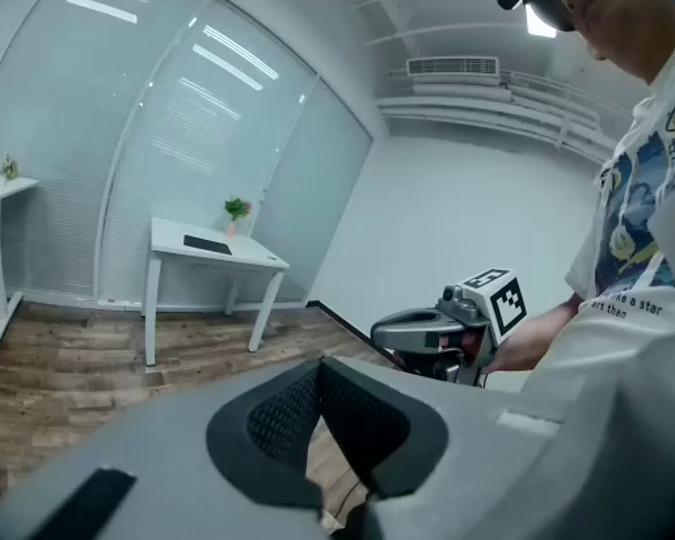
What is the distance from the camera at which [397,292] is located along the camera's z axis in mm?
2191

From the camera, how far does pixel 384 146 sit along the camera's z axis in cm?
237.9

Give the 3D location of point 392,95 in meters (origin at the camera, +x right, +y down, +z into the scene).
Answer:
(0.804, -2.383, 2.108)

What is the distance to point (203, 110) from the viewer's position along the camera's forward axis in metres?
0.946

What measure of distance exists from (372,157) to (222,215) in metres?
2.039

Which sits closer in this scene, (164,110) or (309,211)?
(164,110)

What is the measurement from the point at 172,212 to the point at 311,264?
1.624 m

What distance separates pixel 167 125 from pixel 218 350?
1.661 metres

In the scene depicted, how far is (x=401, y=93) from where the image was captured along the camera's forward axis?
2028mm

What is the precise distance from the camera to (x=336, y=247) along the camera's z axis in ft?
8.377

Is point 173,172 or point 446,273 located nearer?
point 173,172

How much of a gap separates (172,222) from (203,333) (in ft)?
3.015

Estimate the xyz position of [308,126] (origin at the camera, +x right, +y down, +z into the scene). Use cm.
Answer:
(-26.0, -137.3, 160.3)

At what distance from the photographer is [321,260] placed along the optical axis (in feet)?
8.417

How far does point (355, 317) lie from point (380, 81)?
3055 millimetres

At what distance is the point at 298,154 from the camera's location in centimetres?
166.4

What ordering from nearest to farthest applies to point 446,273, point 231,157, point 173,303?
point 231,157
point 173,303
point 446,273

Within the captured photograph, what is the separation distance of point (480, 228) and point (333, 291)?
1.858 meters

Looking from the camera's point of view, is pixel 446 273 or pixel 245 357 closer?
pixel 245 357

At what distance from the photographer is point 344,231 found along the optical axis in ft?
8.260

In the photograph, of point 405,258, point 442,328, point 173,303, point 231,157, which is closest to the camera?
point 442,328

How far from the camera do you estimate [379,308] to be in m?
2.286

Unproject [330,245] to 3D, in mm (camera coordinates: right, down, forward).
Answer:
(-85, -319, 2578)
